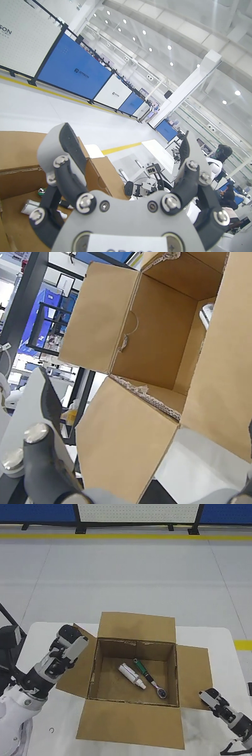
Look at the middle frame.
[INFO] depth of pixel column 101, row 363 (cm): 48.8
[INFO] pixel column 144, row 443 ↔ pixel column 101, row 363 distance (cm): 26.8
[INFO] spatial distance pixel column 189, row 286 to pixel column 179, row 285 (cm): 2.3
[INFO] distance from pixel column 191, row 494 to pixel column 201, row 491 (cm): 2.7
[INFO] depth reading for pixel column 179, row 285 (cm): 47.0
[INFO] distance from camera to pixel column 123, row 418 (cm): 31.6
